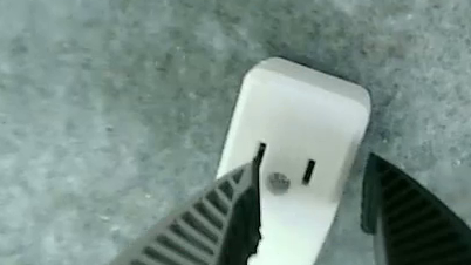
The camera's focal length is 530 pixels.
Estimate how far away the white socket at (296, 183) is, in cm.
12.3
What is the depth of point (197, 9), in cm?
13.4
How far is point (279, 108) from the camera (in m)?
0.119
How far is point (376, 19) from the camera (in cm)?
12.7
